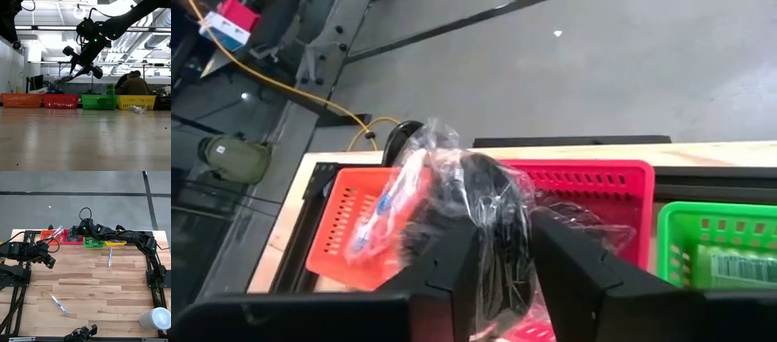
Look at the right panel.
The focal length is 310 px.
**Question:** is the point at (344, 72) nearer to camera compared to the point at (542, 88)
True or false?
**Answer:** false

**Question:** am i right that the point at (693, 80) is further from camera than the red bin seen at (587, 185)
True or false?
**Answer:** true

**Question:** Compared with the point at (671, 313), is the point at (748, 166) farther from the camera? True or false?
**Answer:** true

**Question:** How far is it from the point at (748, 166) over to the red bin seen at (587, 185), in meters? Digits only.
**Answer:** 0.088

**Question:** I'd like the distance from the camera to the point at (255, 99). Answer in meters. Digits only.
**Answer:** 2.982

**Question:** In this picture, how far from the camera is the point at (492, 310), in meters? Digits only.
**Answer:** 0.101

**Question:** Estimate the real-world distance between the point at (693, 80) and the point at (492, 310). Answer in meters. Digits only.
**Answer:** 1.243

